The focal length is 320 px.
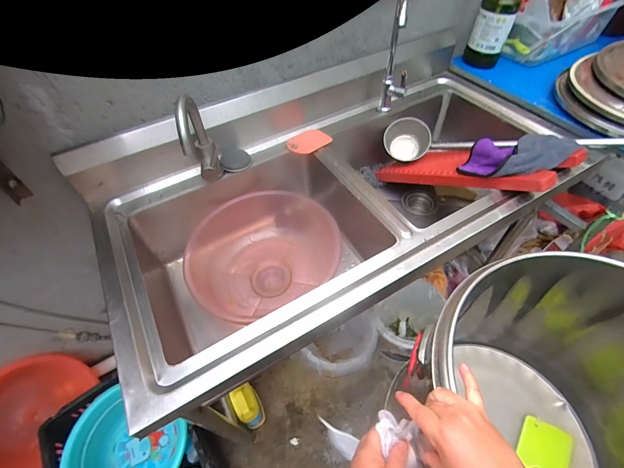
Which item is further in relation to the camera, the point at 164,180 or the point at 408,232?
the point at 164,180

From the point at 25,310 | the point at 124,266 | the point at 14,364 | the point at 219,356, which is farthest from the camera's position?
the point at 14,364

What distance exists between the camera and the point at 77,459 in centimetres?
87.5

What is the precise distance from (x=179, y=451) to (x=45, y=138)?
83.6 centimetres

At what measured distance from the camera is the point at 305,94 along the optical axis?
37.78 inches

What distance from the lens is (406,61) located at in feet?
3.555

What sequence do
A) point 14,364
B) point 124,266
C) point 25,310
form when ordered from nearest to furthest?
point 124,266 → point 25,310 → point 14,364

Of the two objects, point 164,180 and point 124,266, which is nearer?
point 124,266

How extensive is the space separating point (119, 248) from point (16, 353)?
730mm

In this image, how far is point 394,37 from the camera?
83.8 cm

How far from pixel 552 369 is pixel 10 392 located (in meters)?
1.543

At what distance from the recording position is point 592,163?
79.8cm

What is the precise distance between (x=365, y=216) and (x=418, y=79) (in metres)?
0.646

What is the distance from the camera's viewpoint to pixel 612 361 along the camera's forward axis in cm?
58.3

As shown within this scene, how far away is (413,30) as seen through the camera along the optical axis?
3.401ft

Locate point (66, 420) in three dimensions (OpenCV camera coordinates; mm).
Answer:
(-714, 542, 923)

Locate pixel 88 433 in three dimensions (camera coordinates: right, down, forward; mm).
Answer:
(-648, 576, 919)

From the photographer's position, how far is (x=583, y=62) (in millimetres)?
918

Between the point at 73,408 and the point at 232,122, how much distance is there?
0.960 meters

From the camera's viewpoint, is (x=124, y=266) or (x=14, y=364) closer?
(x=124, y=266)

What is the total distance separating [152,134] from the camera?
2.546 feet

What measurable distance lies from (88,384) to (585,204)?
85.92 inches

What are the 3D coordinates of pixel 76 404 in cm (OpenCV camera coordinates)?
(-71.0, 51.5, 95.8)
